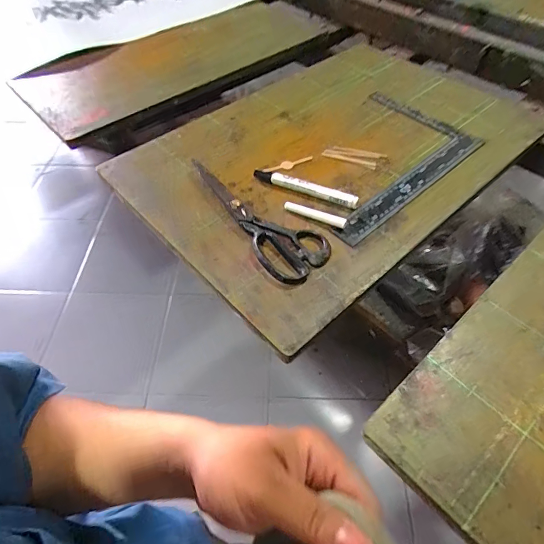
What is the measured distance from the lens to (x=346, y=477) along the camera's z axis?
0.190 m

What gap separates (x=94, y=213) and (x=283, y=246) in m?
1.847

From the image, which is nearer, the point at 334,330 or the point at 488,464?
the point at 488,464

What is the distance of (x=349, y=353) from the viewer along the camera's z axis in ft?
4.463

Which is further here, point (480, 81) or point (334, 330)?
point (334, 330)

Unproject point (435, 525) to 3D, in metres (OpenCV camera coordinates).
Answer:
(0.460, 0.714, 1.096)

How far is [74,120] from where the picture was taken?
26.84 inches

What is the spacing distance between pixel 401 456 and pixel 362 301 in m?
0.950

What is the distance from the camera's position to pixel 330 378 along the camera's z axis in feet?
4.511

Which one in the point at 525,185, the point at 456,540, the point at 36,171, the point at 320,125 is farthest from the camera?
the point at 36,171

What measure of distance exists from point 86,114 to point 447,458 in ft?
2.529

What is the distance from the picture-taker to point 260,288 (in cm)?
43.4

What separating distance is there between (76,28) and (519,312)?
4.116 ft

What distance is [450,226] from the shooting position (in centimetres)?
125.3

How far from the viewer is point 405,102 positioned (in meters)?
0.682

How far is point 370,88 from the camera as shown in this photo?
2.331ft

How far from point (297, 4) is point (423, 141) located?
768 millimetres

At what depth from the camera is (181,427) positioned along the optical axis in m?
0.230

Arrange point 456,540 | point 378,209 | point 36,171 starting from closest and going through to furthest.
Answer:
point 378,209 → point 456,540 → point 36,171

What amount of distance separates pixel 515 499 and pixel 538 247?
0.294 metres

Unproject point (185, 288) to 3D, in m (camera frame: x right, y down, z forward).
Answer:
(-0.391, 0.074, 1.766)

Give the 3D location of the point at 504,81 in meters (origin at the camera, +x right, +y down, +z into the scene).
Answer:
(0.440, -0.360, 0.738)

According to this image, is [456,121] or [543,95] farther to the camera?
[543,95]
